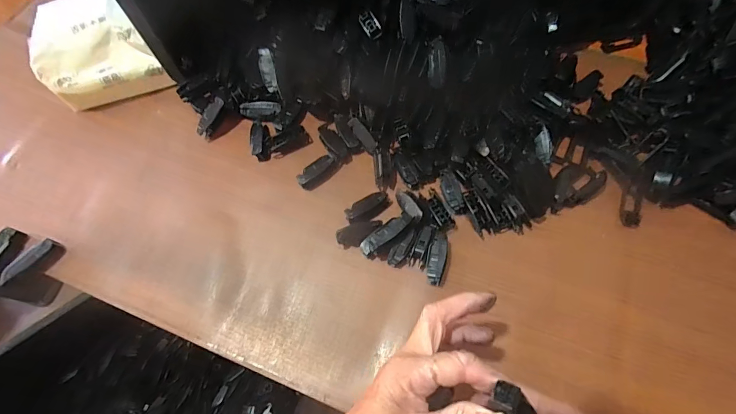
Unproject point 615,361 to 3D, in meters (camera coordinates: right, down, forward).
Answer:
(0.225, 0.141, 0.334)

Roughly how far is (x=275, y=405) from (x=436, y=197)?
1.960 ft

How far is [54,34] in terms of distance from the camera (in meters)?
0.417

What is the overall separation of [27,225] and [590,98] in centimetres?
65.3

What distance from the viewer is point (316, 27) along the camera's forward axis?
38.6cm

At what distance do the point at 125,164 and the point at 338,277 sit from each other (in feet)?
0.937

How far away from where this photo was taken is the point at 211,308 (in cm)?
35.3

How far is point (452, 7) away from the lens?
0.394 m

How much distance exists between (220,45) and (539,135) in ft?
1.231

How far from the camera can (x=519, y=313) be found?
354mm

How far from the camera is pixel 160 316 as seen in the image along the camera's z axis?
1.155 ft

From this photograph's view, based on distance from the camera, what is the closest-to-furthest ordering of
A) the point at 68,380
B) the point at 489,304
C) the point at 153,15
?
the point at 489,304 < the point at 153,15 < the point at 68,380

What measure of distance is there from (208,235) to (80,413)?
68.4cm

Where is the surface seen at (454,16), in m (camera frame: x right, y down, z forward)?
(0.094, -0.206, 0.396)

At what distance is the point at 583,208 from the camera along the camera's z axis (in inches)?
15.33

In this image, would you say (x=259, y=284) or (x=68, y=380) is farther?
(x=68, y=380)

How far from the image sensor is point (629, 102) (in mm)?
425

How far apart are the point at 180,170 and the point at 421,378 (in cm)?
35.2

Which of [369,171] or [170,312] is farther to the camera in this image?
[369,171]

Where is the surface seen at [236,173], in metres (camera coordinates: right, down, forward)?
(-0.151, -0.039, 0.421)

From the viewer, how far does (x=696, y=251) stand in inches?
14.51

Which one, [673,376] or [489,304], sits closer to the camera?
[489,304]

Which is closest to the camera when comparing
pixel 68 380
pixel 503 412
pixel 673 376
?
pixel 503 412
